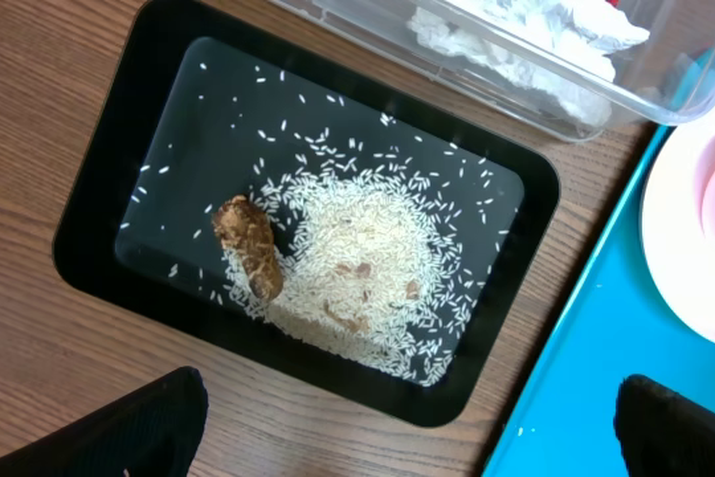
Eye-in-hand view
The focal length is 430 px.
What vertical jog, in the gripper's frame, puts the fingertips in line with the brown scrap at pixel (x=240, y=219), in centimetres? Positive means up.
-3.5
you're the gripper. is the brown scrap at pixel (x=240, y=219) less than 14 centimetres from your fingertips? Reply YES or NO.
NO.
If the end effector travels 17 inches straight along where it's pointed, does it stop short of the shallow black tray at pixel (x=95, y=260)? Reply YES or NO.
NO.
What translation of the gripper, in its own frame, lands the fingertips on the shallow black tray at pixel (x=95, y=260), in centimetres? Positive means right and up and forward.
(-20.7, -6.3, 17.3)
